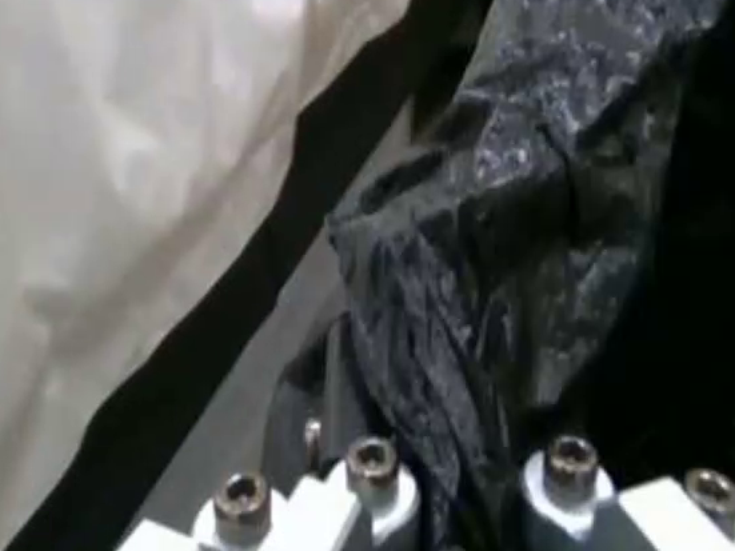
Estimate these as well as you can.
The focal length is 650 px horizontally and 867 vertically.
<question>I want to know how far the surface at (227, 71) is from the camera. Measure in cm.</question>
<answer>It's 36.8 cm away.</answer>
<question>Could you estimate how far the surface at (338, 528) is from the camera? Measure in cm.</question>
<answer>Approximately 8.3 cm.</answer>
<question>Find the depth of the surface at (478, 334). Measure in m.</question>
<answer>The surface at (478, 334) sits about 0.108 m away.</answer>
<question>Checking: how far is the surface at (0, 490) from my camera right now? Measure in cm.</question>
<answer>About 27.1 cm.</answer>
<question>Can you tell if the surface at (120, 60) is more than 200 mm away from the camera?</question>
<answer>Yes</answer>
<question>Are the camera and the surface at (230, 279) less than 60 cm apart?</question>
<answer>Yes</answer>
